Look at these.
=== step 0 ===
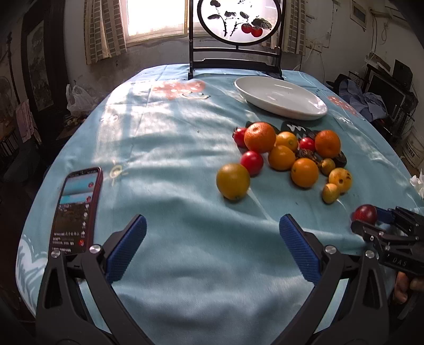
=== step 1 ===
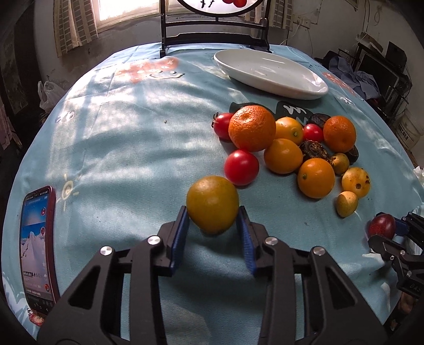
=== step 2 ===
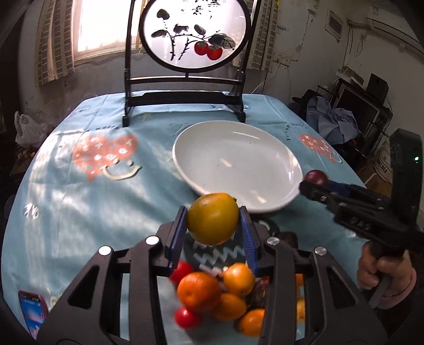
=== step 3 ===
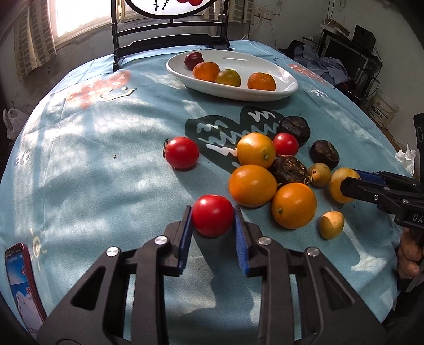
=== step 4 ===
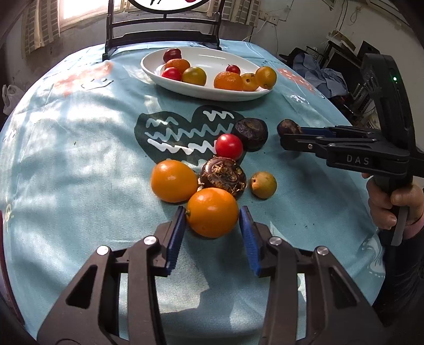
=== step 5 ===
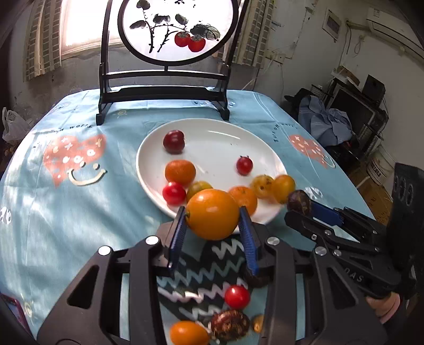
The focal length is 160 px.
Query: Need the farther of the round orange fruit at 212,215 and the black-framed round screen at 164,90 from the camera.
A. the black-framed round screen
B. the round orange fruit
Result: A. the black-framed round screen
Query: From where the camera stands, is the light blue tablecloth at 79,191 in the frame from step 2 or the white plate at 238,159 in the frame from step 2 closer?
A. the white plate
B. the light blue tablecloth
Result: B. the light blue tablecloth
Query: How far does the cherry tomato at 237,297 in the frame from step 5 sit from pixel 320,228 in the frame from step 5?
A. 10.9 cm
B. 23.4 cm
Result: A. 10.9 cm
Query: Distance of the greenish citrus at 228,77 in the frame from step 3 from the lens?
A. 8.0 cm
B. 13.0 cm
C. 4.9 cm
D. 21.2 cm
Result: D. 21.2 cm
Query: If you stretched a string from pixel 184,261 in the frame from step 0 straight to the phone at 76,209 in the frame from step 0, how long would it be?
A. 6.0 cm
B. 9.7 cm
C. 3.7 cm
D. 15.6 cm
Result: D. 15.6 cm
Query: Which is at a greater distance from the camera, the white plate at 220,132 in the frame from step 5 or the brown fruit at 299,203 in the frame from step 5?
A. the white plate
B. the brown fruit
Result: A. the white plate
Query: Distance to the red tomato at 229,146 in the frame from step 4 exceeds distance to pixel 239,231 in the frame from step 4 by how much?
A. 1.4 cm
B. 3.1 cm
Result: B. 3.1 cm
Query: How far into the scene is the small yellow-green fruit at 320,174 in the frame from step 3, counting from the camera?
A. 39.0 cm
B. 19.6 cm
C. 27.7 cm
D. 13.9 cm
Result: D. 13.9 cm
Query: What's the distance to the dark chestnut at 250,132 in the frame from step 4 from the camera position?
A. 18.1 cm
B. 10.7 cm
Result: A. 18.1 cm
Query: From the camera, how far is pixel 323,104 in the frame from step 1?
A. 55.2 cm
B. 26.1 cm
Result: B. 26.1 cm
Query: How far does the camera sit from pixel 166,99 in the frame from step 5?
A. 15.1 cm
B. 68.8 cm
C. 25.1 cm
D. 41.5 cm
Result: D. 41.5 cm
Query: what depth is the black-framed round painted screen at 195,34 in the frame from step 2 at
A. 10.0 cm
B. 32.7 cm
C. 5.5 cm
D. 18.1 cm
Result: B. 32.7 cm
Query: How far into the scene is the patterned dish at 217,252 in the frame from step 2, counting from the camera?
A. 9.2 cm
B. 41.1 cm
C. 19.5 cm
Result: C. 19.5 cm
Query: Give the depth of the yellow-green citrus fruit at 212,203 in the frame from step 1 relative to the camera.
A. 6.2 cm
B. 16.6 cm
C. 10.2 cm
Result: C. 10.2 cm
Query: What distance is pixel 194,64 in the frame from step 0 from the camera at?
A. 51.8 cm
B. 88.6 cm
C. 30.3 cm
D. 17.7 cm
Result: A. 51.8 cm
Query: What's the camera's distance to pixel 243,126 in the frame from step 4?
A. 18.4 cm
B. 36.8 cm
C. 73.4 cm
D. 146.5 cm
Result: A. 18.4 cm
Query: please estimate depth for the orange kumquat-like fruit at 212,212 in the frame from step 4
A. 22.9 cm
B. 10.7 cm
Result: B. 10.7 cm
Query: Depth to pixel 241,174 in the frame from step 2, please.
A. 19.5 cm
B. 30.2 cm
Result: B. 30.2 cm
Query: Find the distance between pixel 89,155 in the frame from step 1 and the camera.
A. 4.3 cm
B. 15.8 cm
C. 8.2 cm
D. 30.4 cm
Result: B. 15.8 cm
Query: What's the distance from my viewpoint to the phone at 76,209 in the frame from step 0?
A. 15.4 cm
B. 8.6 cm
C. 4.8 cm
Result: A. 15.4 cm
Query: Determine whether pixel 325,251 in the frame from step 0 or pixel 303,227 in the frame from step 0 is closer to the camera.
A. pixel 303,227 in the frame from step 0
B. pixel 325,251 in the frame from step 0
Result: B. pixel 325,251 in the frame from step 0
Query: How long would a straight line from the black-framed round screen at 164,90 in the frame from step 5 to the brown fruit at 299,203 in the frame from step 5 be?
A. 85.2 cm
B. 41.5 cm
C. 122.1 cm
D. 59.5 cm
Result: B. 41.5 cm
